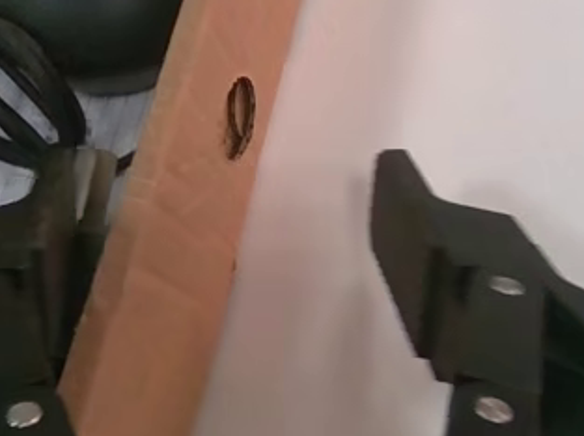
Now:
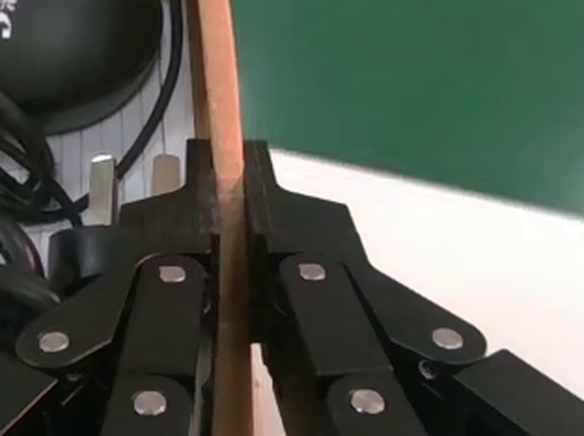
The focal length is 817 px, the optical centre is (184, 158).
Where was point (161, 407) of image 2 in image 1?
on the gripper
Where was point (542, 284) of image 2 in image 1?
out of view
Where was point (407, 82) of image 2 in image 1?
out of view
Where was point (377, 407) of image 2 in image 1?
on the gripper
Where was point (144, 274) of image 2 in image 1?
on the gripper
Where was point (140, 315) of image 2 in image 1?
on the gripper
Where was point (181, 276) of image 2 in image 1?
on the gripper
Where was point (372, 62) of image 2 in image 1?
out of view
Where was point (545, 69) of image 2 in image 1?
out of view
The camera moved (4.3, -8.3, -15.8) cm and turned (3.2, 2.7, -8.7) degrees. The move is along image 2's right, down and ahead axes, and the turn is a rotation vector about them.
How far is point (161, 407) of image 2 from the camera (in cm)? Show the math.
Match in image 1: it moves with the camera, so can't triangulate
Depth ≈ 8.7 cm
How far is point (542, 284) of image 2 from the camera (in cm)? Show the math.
Match in image 1: out of view, so can't triangulate
Depth ≈ 33.6 cm
